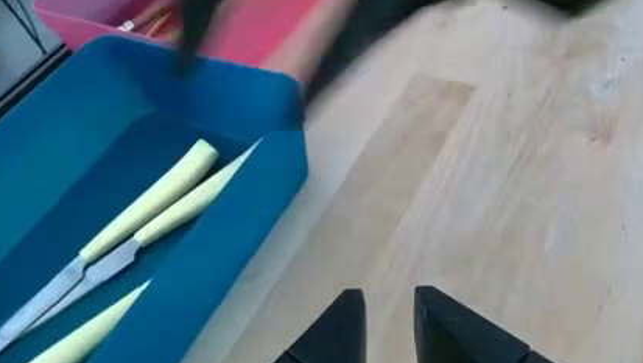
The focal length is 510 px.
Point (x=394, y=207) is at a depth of 31cm.
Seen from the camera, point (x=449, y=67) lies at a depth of 38cm.
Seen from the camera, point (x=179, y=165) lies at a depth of 35cm.
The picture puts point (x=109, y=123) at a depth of 39cm.
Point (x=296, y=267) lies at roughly 30cm from the camera.
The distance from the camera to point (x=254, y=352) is 27cm.
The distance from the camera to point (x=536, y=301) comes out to 25cm.
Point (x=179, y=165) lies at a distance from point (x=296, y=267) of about 11cm.
